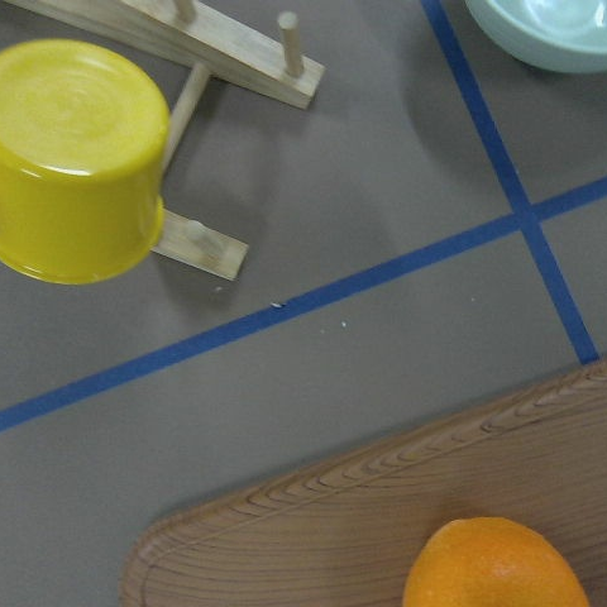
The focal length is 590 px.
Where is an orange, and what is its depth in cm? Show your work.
Pixel: (484, 562)
Endpoints: (415, 562), (565, 562)
Size in pixels = 565 - 415 = 150 px
Real size ≈ 5.9 cm
Distance = focal length · real size / size in pixels = 590 · 5.9 / 150 = 23.2 cm
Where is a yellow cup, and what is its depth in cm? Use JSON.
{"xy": [66, 132], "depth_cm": 20.0}
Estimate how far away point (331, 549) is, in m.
0.271
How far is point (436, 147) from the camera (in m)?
0.311
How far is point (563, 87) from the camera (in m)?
0.315
